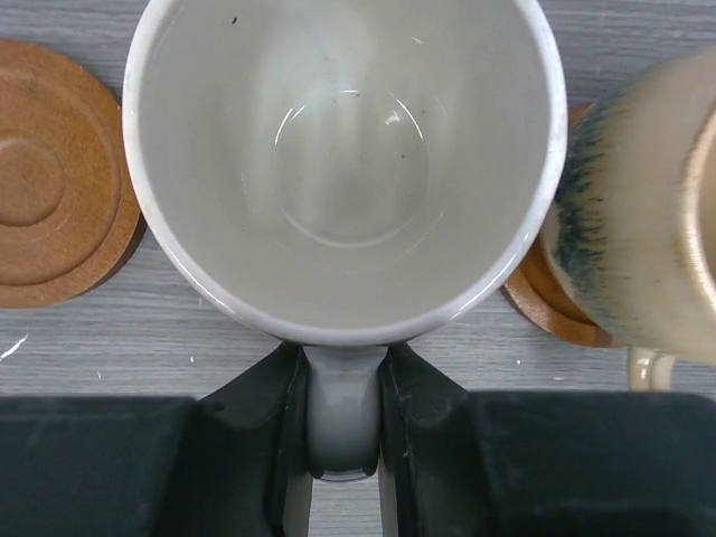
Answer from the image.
Q: Which of the white cup @ <342, 157> and the tan cup @ <655, 224> is at the front, depth-wise?
A: The tan cup.
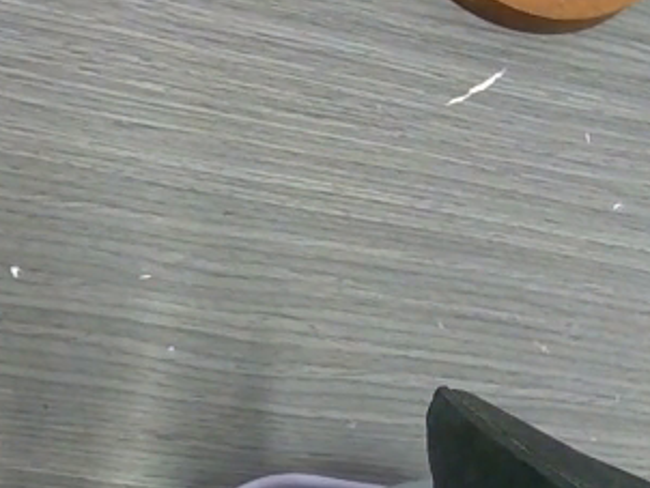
Q: Which of point <67, 461> and point <631, 420> is at the front, depth-wise?
A: Point <67, 461>.
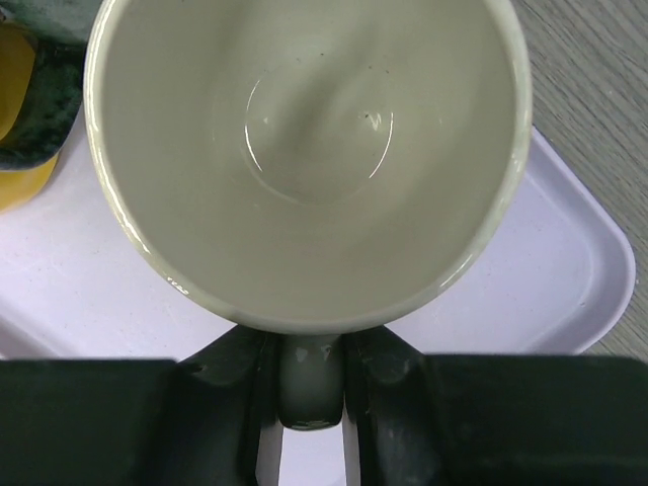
Q: Which of point <486, 65> and the white cup @ <304, 151> is at the front, depth-wise?
A: Point <486, 65>.
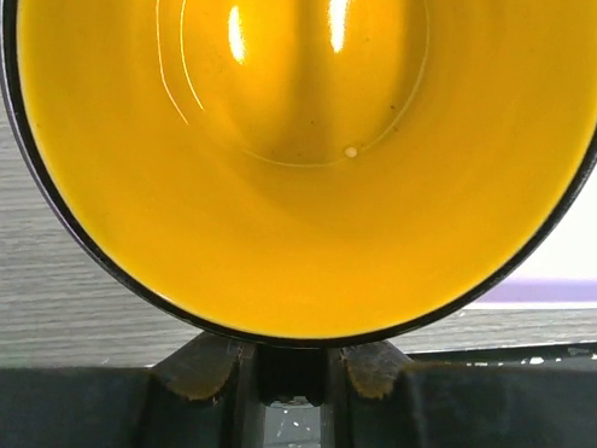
Q: Which of point <208, 140> and point <130, 352> is at the front, depth-wise?
A: Point <208, 140>.
